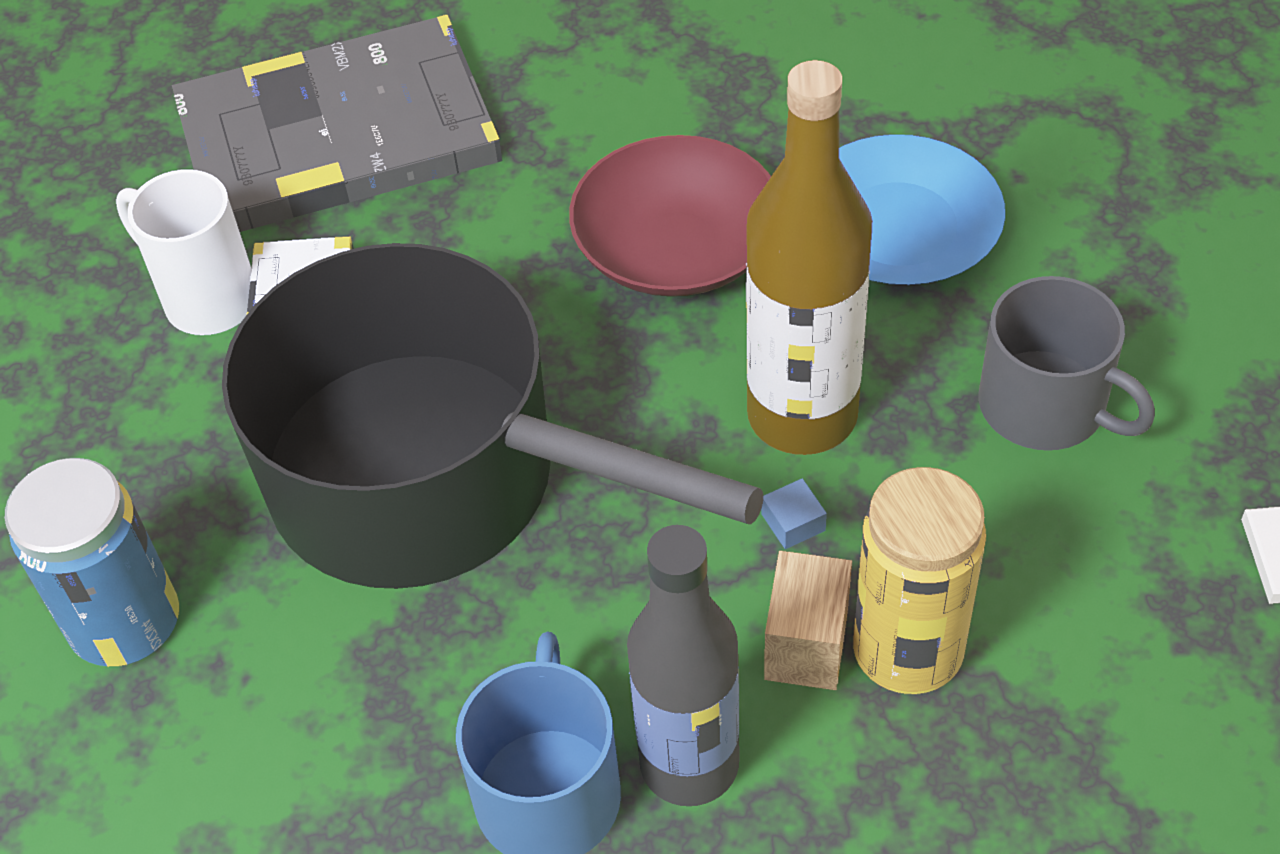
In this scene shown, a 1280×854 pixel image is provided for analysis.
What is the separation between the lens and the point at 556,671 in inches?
40.85

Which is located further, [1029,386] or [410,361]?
[410,361]

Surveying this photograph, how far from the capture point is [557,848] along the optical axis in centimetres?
103.5

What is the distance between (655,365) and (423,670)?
281mm

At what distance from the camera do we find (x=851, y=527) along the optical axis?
46.55 inches

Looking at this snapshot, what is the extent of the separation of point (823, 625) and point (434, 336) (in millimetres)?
364

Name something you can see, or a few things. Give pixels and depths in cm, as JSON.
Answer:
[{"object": "plate", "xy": [924, 207], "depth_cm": 134.6}]

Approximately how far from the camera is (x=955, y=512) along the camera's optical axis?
3.289 feet

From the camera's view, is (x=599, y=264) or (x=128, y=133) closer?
(x=599, y=264)

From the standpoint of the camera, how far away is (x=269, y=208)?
136.2 centimetres

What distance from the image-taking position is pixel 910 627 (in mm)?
1039

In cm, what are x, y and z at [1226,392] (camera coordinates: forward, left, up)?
(123.4, -40.0, 2.4)

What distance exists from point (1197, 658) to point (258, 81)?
0.834 metres

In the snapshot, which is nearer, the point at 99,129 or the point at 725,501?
the point at 725,501

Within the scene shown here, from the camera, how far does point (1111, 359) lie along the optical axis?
1.156m

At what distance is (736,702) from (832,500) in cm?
22.6

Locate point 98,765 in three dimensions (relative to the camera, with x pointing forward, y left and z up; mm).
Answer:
(1105, 330, -207)

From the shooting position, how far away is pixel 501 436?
1100 millimetres
